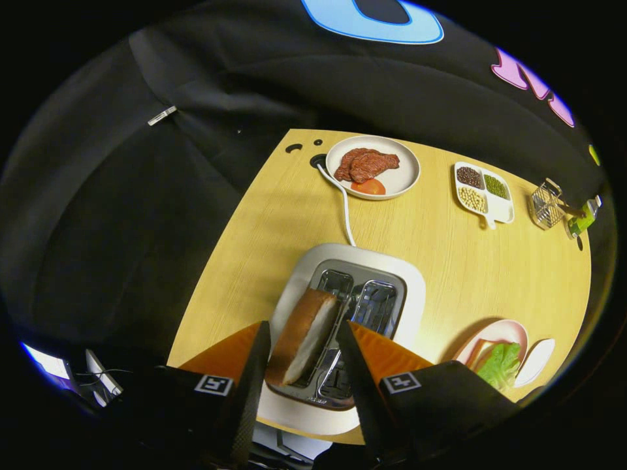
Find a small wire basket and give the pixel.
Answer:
[547, 205]

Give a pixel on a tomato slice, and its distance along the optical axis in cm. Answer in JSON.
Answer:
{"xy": [368, 187], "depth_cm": 41.6}

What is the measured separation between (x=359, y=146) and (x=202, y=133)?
1.758 ft

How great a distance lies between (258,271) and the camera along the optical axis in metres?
0.38

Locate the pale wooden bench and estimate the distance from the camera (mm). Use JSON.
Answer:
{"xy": [457, 262], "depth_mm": 321}

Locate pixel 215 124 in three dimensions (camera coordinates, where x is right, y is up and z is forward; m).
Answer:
(-0.334, 0.445, 0.591)

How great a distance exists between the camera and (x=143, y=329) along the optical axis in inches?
19.92

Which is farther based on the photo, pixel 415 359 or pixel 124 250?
pixel 124 250

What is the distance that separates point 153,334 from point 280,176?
2.534 feet

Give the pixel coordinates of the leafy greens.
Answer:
(499, 366)

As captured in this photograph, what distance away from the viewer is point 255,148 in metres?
0.73

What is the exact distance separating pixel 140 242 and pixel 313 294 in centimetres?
63.9

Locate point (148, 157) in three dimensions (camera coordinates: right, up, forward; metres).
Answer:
(-0.488, 0.274, 0.458)

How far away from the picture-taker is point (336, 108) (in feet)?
1.61

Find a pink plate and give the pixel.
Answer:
[499,331]

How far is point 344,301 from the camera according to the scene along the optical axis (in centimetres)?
16.5

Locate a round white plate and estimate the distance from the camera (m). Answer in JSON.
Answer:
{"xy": [398, 179], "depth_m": 0.421}

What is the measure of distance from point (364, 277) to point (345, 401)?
0.409ft

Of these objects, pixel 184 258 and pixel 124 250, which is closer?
pixel 124 250

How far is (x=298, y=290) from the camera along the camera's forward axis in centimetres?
17.8

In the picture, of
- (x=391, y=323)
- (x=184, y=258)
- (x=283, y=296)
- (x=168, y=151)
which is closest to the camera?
(x=391, y=323)

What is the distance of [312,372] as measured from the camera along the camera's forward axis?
0.14 m

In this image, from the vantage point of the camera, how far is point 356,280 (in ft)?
0.57
